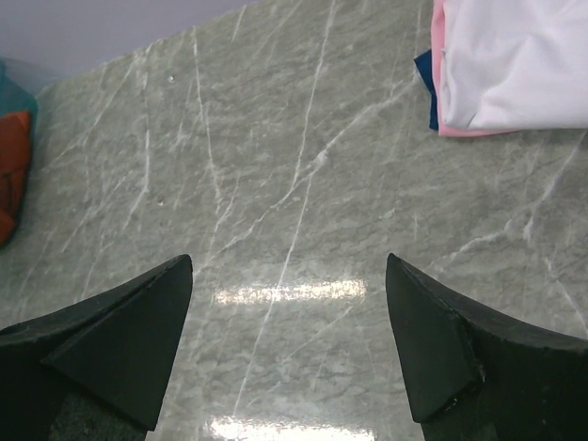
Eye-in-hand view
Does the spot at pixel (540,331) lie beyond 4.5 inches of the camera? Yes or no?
no
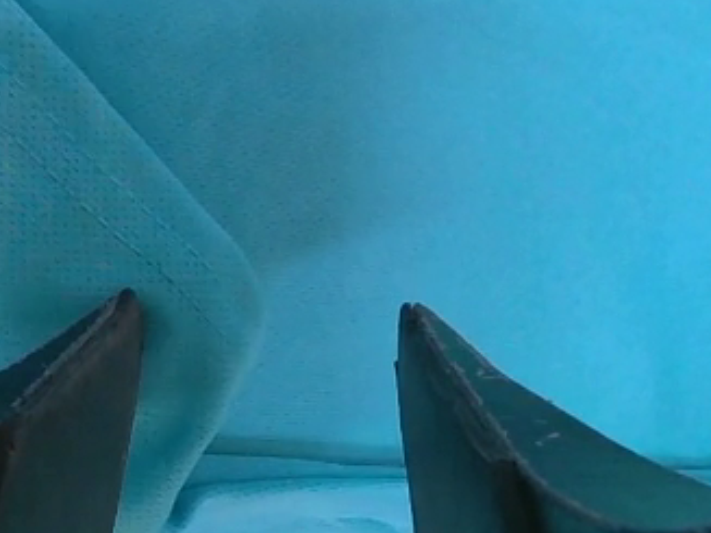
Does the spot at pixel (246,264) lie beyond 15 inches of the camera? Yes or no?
no
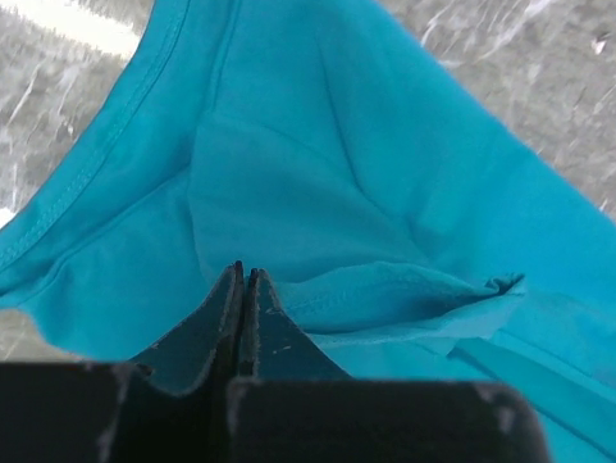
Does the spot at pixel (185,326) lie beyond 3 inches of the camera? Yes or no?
yes
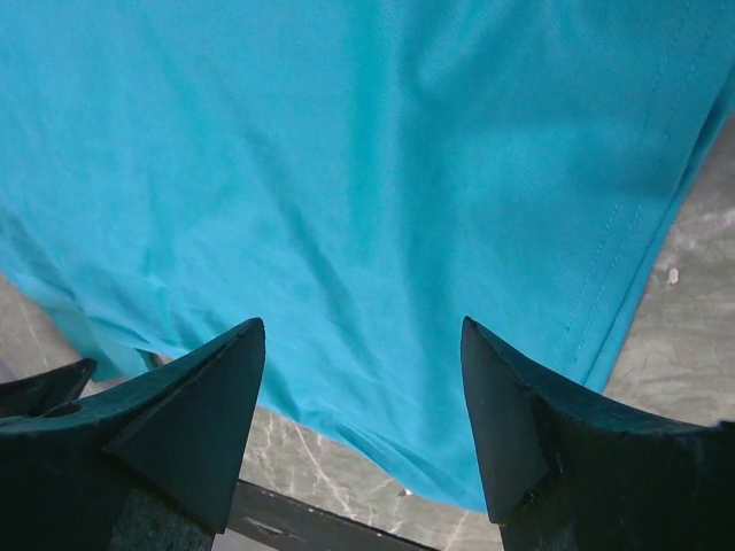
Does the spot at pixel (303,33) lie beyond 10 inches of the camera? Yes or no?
no
